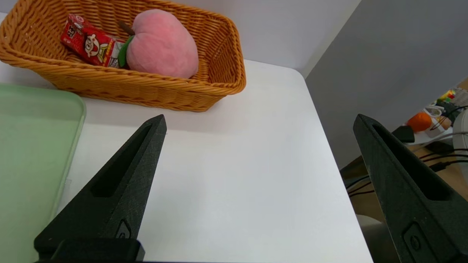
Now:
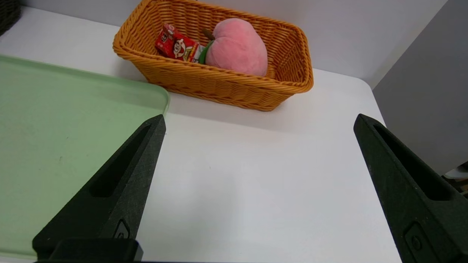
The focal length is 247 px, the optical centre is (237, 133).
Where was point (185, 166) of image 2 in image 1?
hidden
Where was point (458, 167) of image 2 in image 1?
hidden
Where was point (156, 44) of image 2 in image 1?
[62, 39]
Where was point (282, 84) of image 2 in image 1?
[213, 86]
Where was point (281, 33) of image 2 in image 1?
[211, 25]
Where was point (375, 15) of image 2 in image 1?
[303, 7]
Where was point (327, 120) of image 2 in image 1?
[263, 116]
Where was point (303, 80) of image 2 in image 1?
[235, 80]
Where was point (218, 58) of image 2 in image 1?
[140, 57]
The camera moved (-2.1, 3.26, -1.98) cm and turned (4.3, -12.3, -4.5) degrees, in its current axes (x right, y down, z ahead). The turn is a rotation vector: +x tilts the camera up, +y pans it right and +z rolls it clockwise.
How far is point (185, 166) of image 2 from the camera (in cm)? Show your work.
Match in image 1: hidden, so can't triangulate
Depth ~ 33.5 cm
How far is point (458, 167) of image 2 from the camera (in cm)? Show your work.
Match in image 1: hidden, so can't triangulate
Depth ~ 76.6 cm
